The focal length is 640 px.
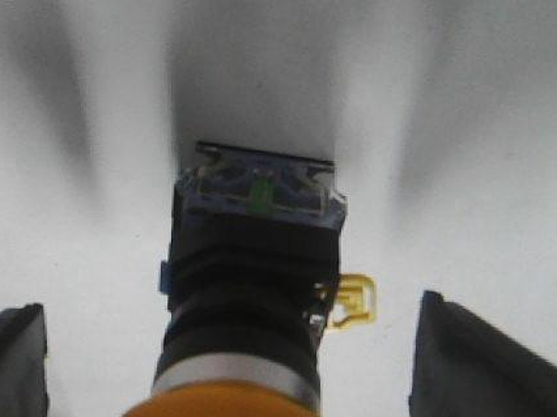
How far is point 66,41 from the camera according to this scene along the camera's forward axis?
129mm

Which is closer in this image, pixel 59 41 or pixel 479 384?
pixel 479 384

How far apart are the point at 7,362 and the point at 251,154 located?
0.225 ft

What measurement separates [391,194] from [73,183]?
76mm

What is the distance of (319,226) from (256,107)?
32 millimetres

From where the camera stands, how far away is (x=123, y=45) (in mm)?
129

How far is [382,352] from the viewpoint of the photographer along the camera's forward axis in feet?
0.605

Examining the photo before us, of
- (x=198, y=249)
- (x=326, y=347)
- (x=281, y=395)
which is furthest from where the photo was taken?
(x=326, y=347)

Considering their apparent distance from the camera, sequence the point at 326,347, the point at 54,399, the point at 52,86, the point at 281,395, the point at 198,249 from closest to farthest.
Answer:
the point at 281,395
the point at 198,249
the point at 52,86
the point at 326,347
the point at 54,399

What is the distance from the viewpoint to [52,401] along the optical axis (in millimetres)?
207

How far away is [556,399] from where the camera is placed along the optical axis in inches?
3.20

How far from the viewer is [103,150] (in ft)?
0.478

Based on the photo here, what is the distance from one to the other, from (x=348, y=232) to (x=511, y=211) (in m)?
0.037

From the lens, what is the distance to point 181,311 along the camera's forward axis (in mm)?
109

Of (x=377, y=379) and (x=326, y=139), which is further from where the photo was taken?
(x=377, y=379)

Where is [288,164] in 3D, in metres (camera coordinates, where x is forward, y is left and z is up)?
(0.141, -0.002, 0.010)

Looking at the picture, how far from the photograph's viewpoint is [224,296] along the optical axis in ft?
0.347

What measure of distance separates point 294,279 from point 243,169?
0.103 ft

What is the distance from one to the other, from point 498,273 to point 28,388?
0.113 meters

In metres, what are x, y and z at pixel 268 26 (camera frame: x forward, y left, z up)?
(0.126, 0.002, 0.036)

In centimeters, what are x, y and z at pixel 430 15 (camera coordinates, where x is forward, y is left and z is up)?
(12.4, -2.8, 3.6)

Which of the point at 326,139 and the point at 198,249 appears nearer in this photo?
the point at 198,249

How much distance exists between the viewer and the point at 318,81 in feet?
0.436
